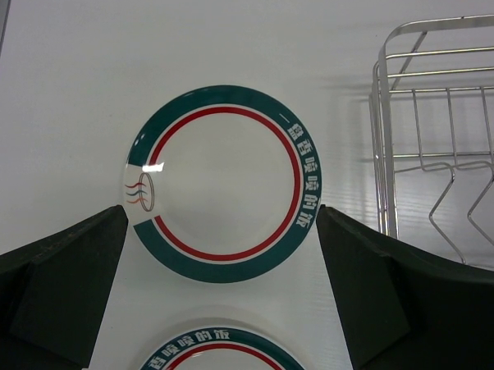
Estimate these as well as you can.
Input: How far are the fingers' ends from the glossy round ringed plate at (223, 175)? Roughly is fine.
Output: ~19 cm.
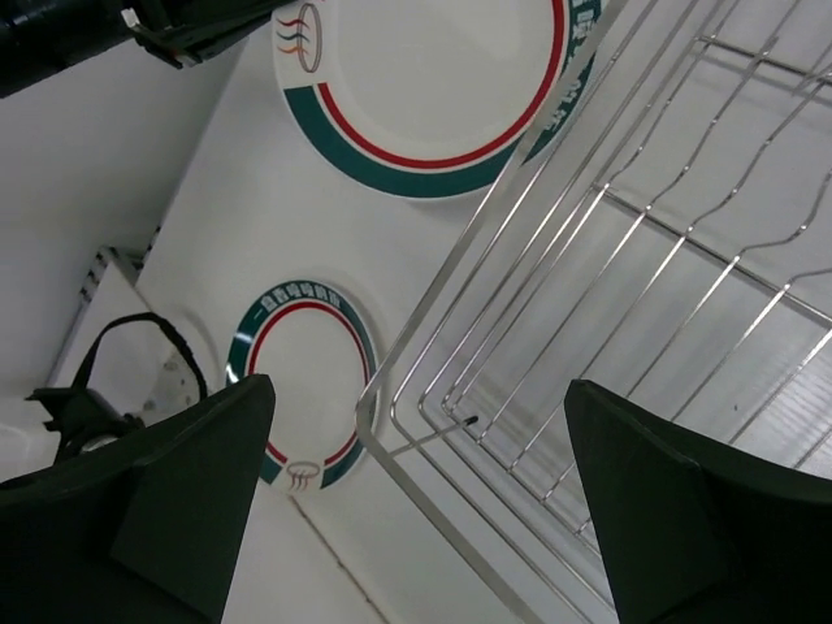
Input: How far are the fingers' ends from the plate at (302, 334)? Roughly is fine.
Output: ~37 cm.
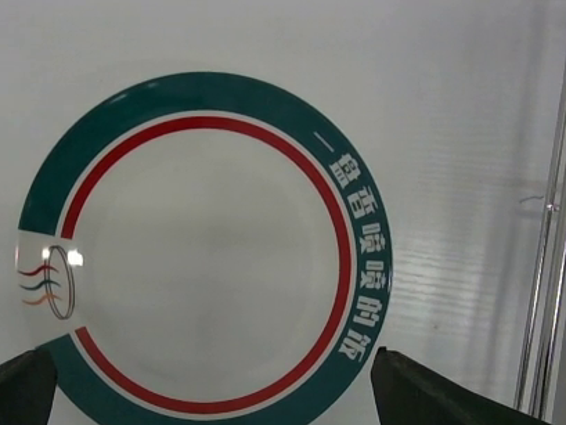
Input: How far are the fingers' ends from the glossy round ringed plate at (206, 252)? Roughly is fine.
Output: ~15 cm.
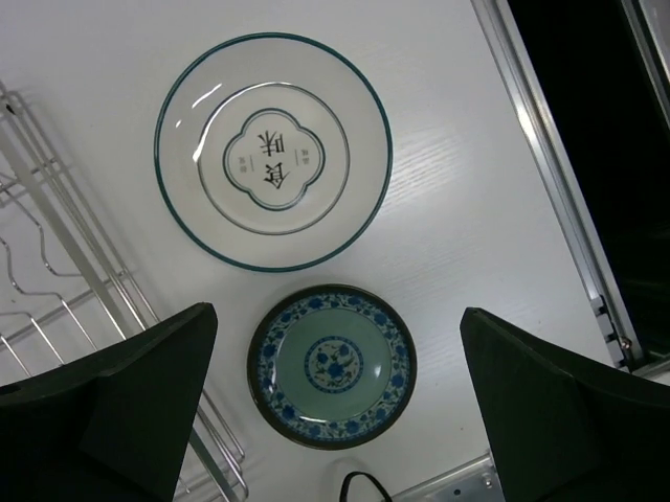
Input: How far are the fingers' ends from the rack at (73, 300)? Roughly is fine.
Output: ~32 cm.
